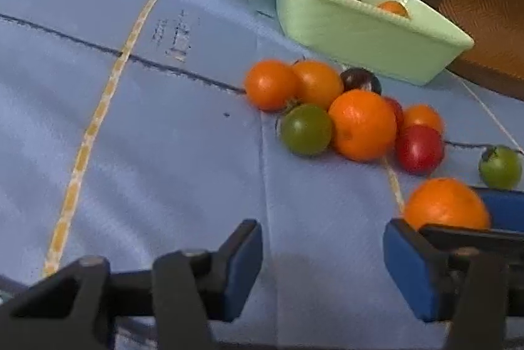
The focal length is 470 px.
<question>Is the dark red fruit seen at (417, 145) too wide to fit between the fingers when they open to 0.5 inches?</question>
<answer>Yes</answer>
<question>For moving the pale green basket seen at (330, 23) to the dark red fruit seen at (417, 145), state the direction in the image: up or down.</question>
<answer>down</answer>
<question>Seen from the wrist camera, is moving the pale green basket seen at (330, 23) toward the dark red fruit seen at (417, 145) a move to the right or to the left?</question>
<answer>right</answer>
